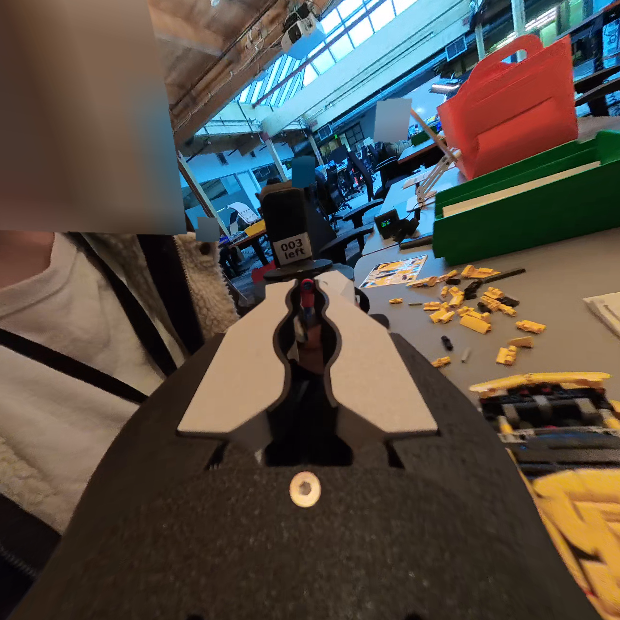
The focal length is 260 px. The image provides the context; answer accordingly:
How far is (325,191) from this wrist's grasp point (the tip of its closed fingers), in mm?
4537

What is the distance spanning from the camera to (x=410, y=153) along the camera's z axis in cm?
256.5

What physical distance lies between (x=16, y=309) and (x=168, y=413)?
23.5 cm

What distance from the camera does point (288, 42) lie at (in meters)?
3.69

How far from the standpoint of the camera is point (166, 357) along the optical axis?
0.31 m

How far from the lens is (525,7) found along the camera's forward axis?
4.47 m

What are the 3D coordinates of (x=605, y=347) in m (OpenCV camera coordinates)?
(0.291, 0.037, 0.256)

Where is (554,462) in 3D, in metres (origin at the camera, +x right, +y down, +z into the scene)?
(0.158, 0.099, 0.168)

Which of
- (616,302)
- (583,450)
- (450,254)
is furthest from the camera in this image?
(450,254)

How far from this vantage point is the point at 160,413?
6.8cm

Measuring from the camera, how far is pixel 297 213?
262 mm

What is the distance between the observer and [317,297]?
0.411ft

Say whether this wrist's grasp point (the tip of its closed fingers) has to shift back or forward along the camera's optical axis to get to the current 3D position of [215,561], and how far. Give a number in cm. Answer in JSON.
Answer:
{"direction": "back", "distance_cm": 11.1}

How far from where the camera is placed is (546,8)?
4.41 m

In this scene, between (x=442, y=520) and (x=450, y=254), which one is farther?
(x=450, y=254)

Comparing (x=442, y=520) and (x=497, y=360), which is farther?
(x=497, y=360)

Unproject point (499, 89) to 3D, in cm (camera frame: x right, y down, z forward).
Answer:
(53.8, -62.5, 73.9)

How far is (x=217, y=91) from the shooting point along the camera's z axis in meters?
4.44

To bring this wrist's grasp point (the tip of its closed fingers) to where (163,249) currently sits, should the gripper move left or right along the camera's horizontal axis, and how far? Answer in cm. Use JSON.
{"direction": "left", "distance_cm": 16.3}

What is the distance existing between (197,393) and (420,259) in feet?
2.03

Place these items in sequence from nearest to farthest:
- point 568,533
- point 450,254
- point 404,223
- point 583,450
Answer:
point 568,533, point 583,450, point 450,254, point 404,223

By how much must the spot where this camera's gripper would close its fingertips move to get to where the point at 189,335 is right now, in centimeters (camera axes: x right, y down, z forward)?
(-15.4, 4.8, 18.2)

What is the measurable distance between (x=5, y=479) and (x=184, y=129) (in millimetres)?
6289

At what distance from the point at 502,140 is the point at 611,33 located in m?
3.98

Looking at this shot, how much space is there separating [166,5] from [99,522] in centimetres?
497.6

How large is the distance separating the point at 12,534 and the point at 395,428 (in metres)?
0.26
